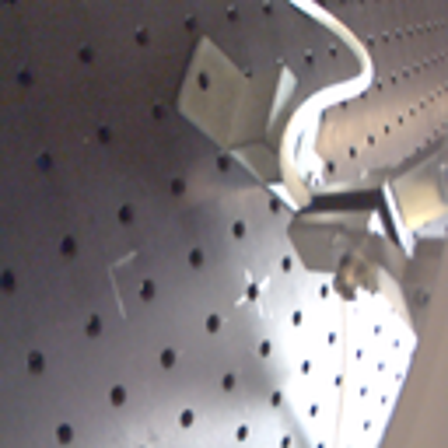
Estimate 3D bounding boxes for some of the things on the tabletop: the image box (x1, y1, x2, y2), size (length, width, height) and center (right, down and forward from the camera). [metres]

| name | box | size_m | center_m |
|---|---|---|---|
| silver metal bracket | [178, 38, 298, 206] | [0.066, 0.029, 0.029] | [0.016, -0.035, 0.158] |

